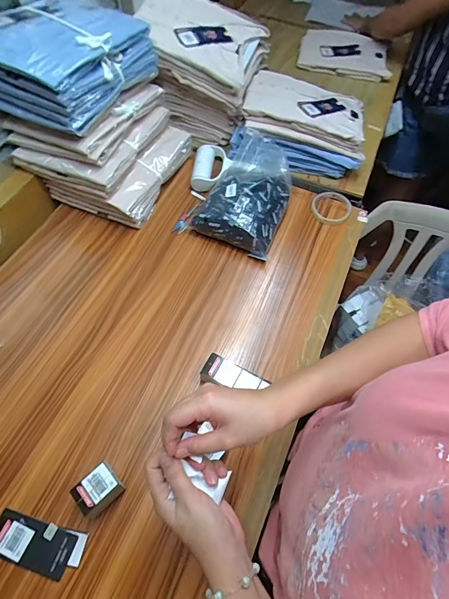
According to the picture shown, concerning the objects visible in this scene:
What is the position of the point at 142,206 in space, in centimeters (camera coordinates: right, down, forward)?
(-16.5, -18.6, 67.5)

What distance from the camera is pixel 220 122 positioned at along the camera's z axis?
79.3 cm

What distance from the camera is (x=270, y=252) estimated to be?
693 millimetres

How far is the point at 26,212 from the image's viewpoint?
0.690 m

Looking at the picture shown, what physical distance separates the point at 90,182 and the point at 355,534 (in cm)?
64.9

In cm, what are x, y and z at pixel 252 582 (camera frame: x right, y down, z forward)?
(2.6, 25.5, 30.3)

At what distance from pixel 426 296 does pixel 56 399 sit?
94.5 cm

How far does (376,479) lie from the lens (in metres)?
0.244

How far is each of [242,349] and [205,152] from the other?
476 mm

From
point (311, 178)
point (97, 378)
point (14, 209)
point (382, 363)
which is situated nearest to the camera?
point (382, 363)

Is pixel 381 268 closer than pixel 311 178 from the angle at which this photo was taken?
No

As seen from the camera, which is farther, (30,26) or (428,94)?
(428,94)

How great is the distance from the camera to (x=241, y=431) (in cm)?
31.6

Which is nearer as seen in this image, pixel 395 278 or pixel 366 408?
pixel 366 408

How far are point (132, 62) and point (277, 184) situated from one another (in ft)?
1.161

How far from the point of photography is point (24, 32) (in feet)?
1.899

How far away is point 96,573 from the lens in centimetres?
42.9

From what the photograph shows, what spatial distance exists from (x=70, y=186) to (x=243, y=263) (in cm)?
37.3

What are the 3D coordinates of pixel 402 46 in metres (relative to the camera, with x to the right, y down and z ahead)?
(0.572, -0.815, 1.083)

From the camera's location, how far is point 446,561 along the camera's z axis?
171 mm

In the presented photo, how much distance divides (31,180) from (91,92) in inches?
9.29

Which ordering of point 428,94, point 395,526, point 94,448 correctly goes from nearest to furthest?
point 395,526, point 94,448, point 428,94

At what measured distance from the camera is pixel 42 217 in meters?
0.717
